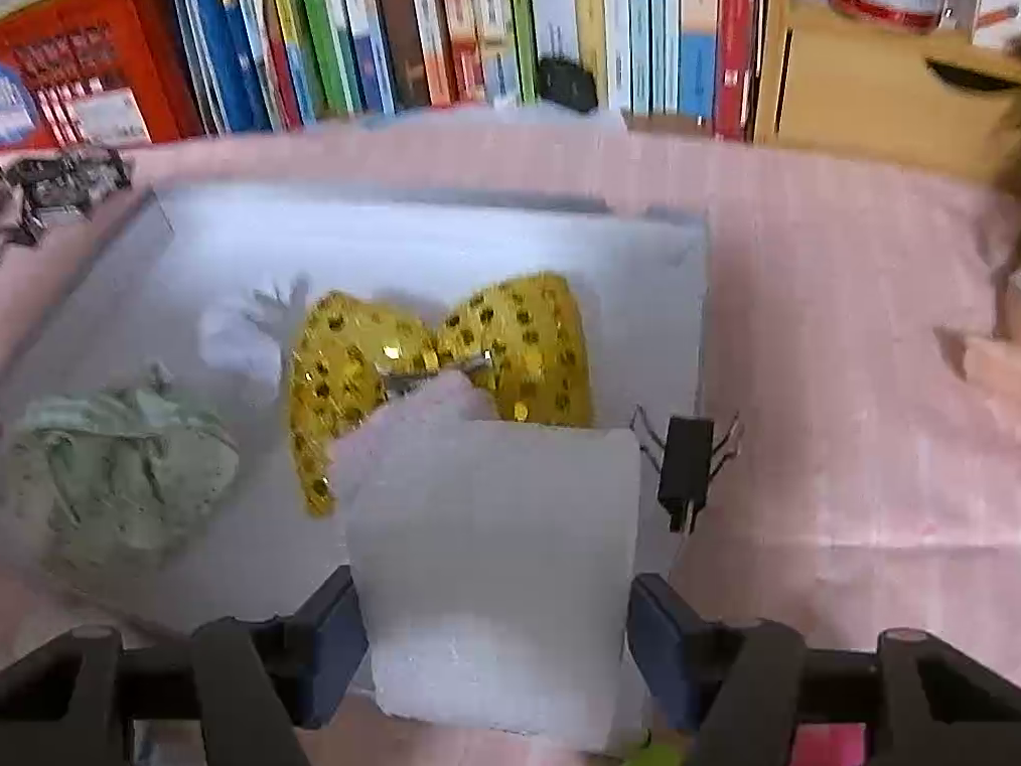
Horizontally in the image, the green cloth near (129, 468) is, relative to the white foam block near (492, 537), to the left.
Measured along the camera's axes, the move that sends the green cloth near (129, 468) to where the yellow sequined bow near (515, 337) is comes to 5.1 inches to the right, 1.7 inches up and 1.2 inches forward.
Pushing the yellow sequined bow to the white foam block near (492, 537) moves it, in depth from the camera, closer
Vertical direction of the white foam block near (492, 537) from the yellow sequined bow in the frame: down
